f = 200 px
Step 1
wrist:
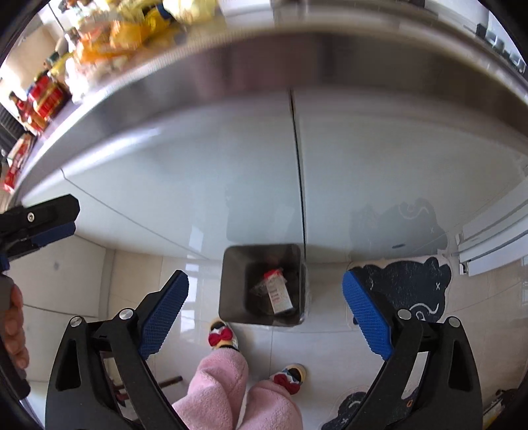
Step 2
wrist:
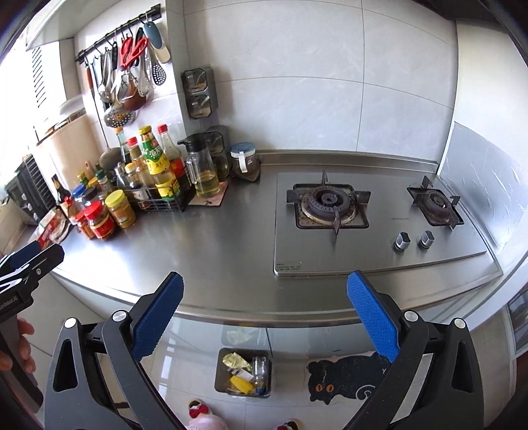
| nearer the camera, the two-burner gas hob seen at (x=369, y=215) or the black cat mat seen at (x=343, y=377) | The two-burner gas hob |
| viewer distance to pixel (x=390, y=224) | 478 mm |
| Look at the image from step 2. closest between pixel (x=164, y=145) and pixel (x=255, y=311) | Pixel (x=255, y=311) |
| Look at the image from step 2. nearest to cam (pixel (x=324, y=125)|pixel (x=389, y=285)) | Pixel (x=389, y=285) |
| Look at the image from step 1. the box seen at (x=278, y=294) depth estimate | 495 mm |
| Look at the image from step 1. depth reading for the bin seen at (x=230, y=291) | 493 mm |
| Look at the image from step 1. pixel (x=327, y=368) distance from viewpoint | 618 mm |
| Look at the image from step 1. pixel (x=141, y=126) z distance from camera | 119 mm |
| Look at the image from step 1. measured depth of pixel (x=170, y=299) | 79 mm |
